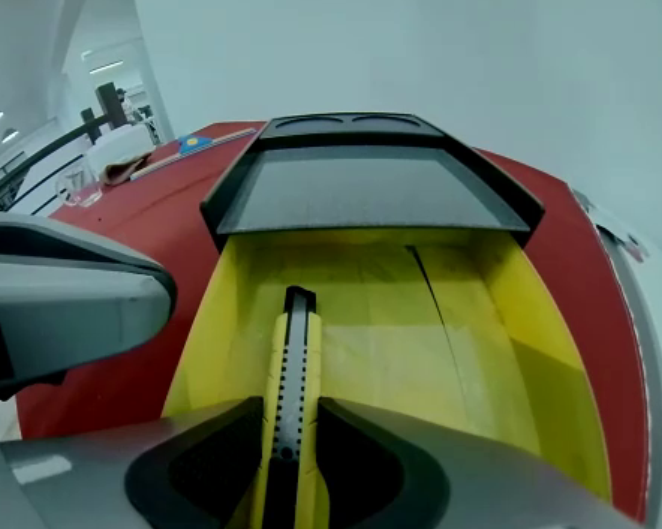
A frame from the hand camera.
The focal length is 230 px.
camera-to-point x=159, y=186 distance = 342 millimetres
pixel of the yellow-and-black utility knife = x=288, y=415
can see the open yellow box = yes
